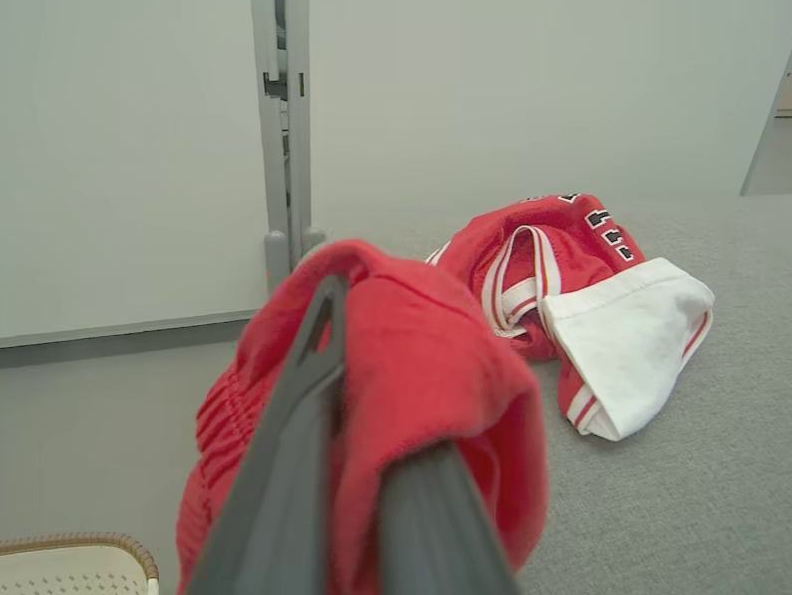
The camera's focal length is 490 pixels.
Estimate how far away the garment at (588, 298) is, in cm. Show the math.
True span ≈ 16.6 cm
Edges: (507, 207), (671, 391)
Span in pixels = √((671 − 507)² + (391 − 207)²) = 246 px
Depth = focal length × true span / span in pixels = 490 × 16.6 / 246 = 33.1 cm
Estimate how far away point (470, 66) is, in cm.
80.5
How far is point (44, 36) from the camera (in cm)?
67.2
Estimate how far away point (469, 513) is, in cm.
5.9
